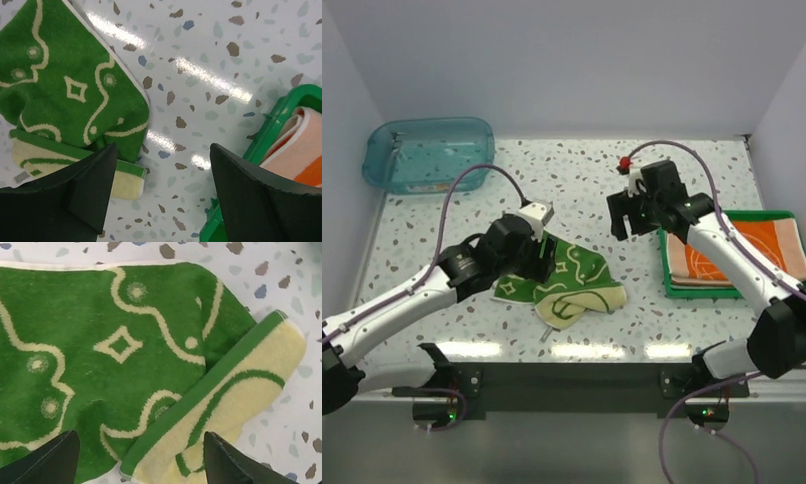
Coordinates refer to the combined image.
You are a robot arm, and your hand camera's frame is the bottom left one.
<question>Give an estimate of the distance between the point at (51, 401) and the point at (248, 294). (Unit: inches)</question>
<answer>about 9.3 inches</answer>
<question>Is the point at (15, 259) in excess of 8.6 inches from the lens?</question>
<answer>yes</answer>
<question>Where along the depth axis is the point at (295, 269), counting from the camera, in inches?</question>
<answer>about 13.9 inches</answer>
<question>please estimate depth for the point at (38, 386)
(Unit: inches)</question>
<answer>about 10.9 inches</answer>
